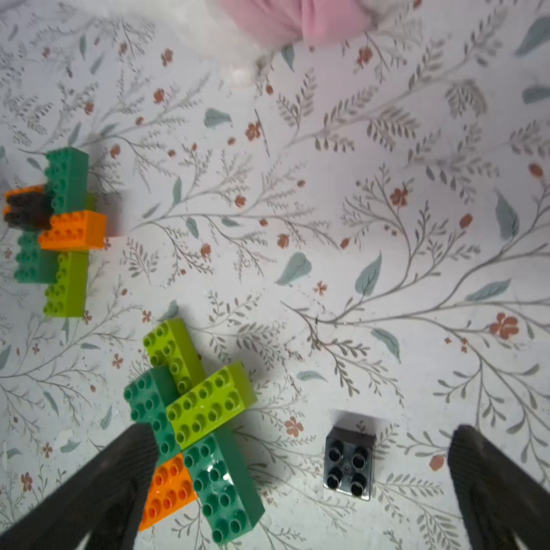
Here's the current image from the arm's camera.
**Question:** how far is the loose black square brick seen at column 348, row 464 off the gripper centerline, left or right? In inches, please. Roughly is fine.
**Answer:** 1 inch right.

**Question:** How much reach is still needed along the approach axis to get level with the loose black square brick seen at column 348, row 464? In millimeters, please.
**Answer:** 69 millimeters.

